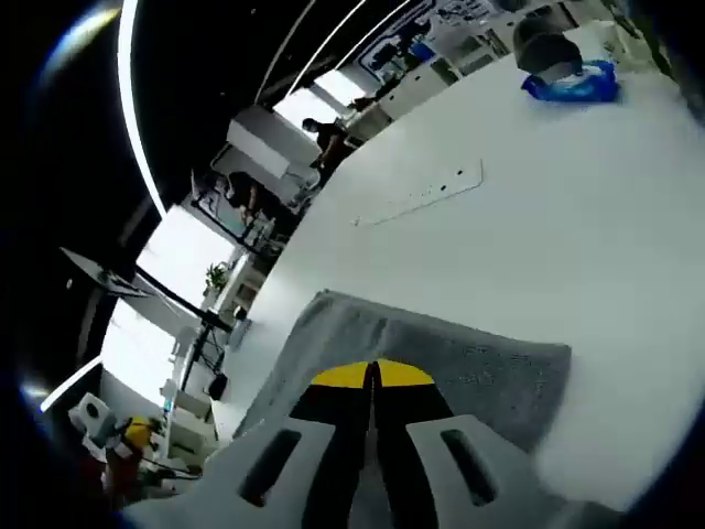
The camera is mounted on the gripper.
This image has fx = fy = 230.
Operator: How far away from the viewer does the surface at (230, 331) sit?
Robot: 86.1 cm
Operator: Looking at this photo, what's the depth of the surface at (282, 85)?
Robot: 380.6 cm
Operator: Give me the range from the camera to the surface at (457, 299).
Robot: 18.8 cm
